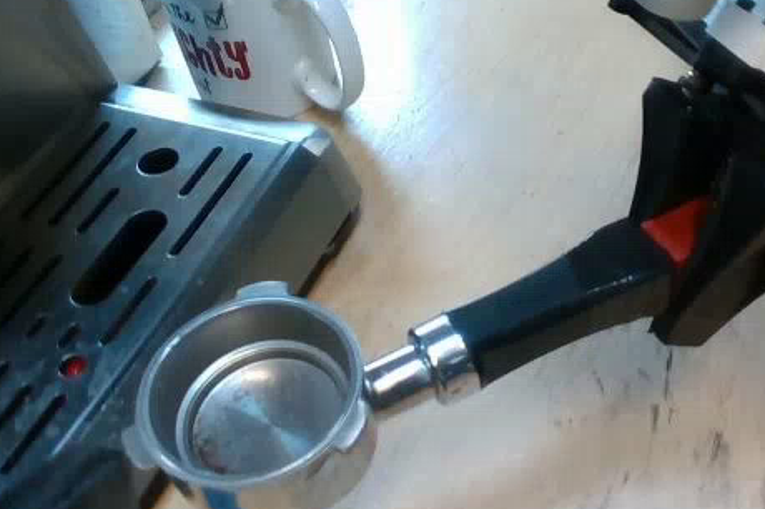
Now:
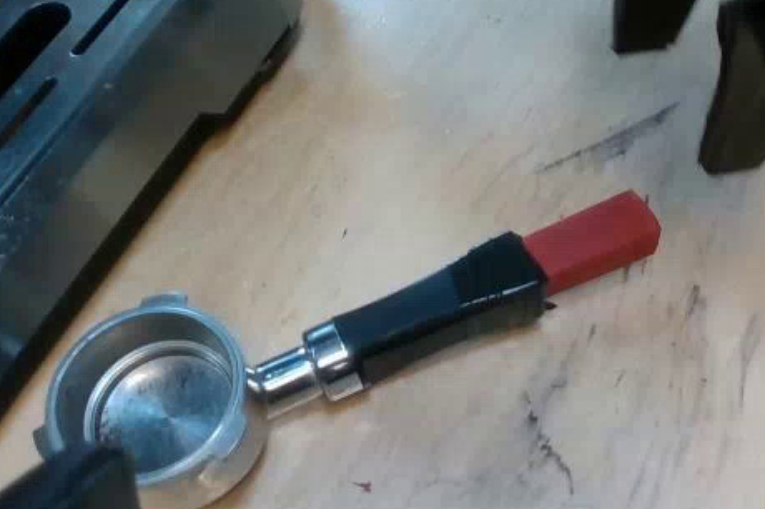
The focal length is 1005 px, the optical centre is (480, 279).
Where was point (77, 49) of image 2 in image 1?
[173, 250]
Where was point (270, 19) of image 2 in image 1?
[333, 208]
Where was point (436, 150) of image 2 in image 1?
hidden
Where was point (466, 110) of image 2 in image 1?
[506, 278]
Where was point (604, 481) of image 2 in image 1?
out of view
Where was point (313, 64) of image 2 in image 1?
[371, 242]
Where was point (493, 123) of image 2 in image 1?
hidden
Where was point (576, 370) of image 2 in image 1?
out of view
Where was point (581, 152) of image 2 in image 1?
hidden
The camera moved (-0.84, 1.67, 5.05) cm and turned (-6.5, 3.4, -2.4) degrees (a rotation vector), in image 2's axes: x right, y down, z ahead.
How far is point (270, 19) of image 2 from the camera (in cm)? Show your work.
In image 1: (333, 208)
Lens distortion: small
With the camera's turn undone = (333, 208) rotated by (6.5, -3.4, 2.4) degrees = (274, 83)
Disparity in y = 83 - 19 = 64 px
Pixels from centre = 83 - 279 = -196 px
Depth = (focal length · move down - pixels from centre · move ahead) / disparity = (1005 · 1.67 - (-196) · 5.05) / 64 = (1678.35 - (-989.8)) / 64 = 2668.15 / 64 = 41.7 cm
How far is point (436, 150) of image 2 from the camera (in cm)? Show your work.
In image 1: hidden, so can't triangulate
Depth by eye ≈ 41.1 cm
